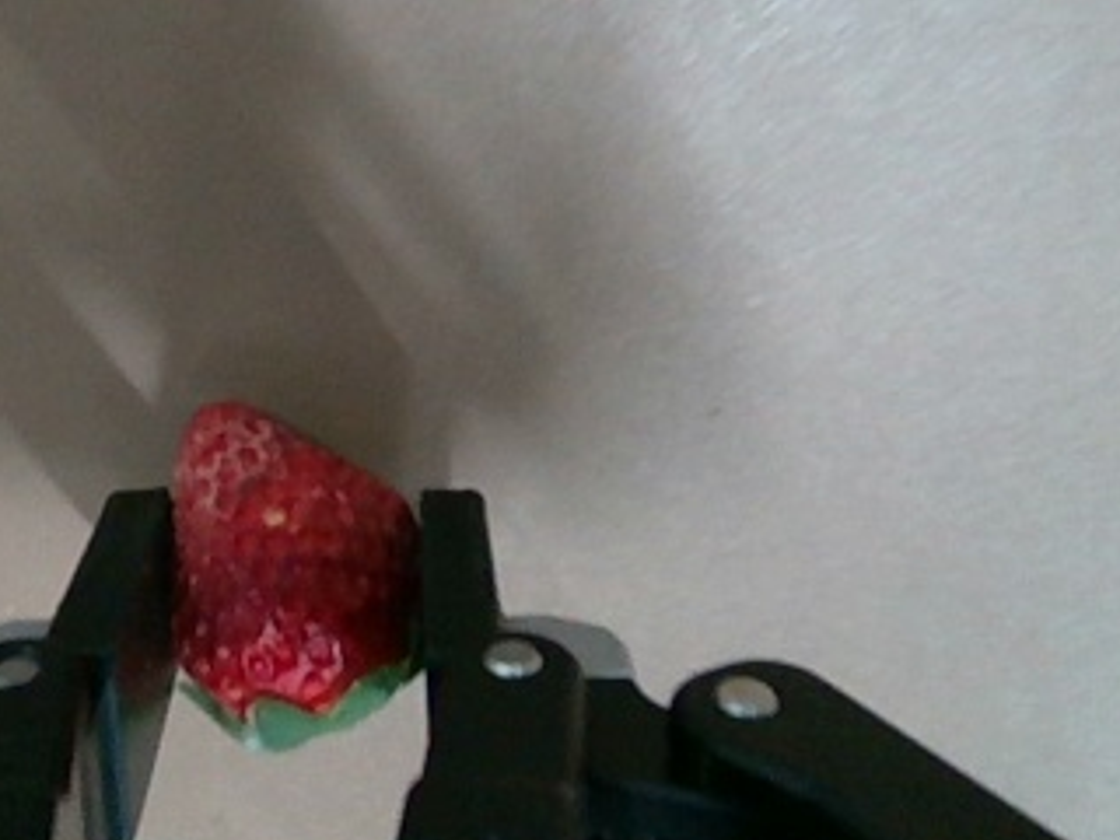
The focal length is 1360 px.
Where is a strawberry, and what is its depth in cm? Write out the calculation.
Pixel: (292, 544)
Edge pixels: (295, 432), (295, 740)
Size in pixels = 740 − 432 = 308 px
True size ≈ 3.3 cm
Distance from the camera = focal length × true size / size in pixels = 1360 × 3.3 / 308 = 14.6 cm
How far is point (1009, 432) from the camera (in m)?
0.153
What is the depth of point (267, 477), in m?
0.148
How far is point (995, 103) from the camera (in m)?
0.141
